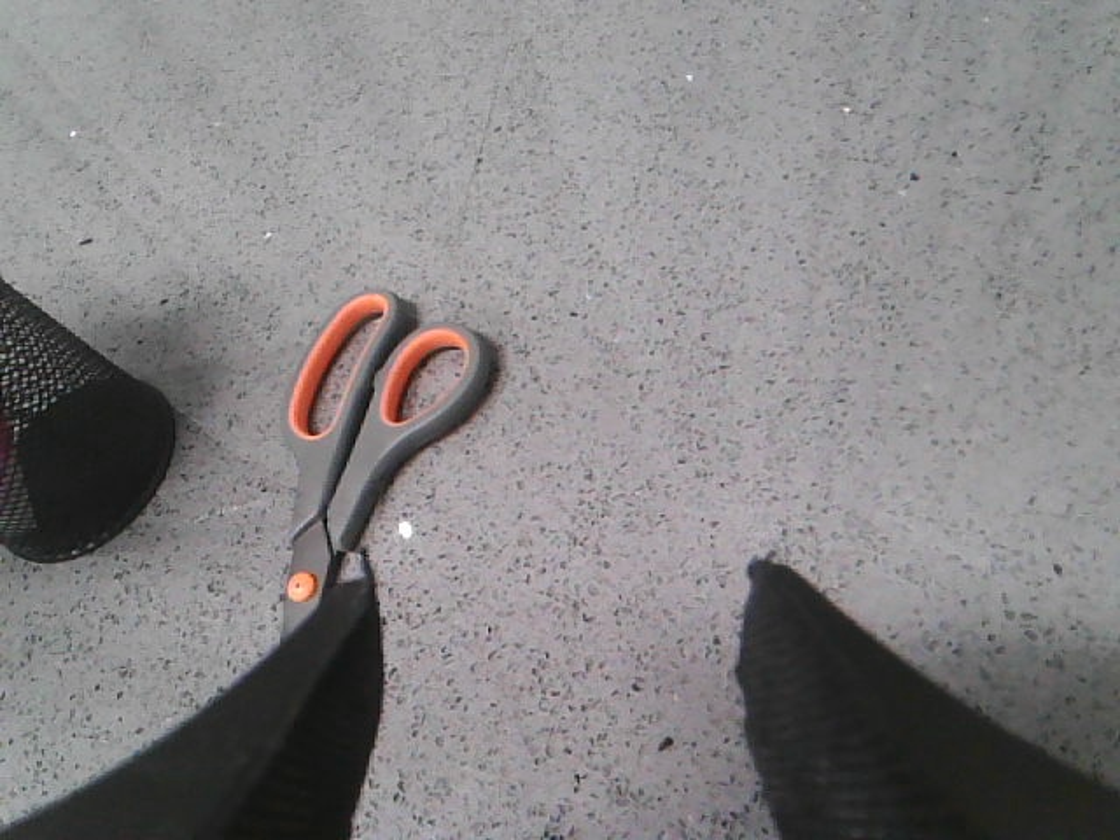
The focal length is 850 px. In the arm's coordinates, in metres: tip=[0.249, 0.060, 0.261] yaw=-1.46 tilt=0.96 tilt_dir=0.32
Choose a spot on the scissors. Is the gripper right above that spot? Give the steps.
Scissors: at (347, 462)
Going straight down, the gripper lands at: (731, 792)
Error right in the picture ~ -0.122 m
Error up in the picture ~ 0.117 m
Picture right, in the arm's axes = (cos(yaw), sin(yaw)) = (cos(-1.46), sin(-1.46)) = (0.111, -0.994)
Picture up, in the arm's axes = (-sin(yaw), cos(yaw)) = (0.994, 0.111)
Move = error right * picture right + error up * picture up = -0.122 * (0.111, -0.994) + 0.117 * (0.994, 0.111) = (0.103, 0.134) m
New position = tip + move = (0.249, 0.060) + (0.103, 0.134) = (0.352, 0.194) m
Distance to move = sqrt(0.103**2 + 0.134**2) = 0.169 m
Lined up (within 0.02 m)? 0.169 >= 0.02, so no
